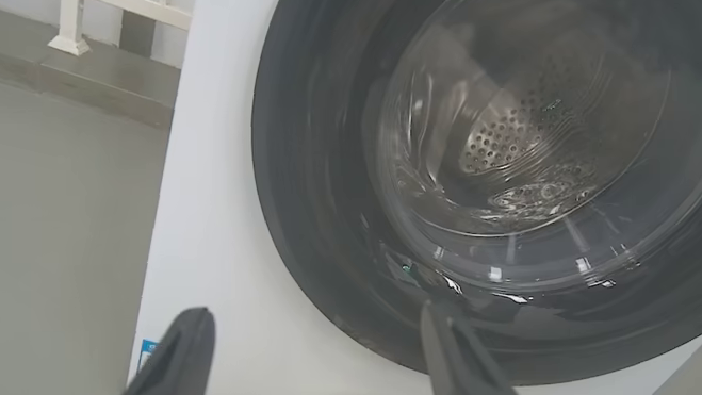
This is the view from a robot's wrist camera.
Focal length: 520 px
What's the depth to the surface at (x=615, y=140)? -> 47.6 centimeters
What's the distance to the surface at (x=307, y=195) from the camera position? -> 41.1 centimeters
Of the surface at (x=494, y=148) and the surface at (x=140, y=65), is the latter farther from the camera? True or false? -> true
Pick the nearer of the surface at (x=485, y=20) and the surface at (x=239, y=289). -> the surface at (x=485, y=20)
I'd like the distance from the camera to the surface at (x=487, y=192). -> 50.7 centimeters
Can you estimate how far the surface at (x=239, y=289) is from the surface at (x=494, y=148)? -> 27.0 centimeters
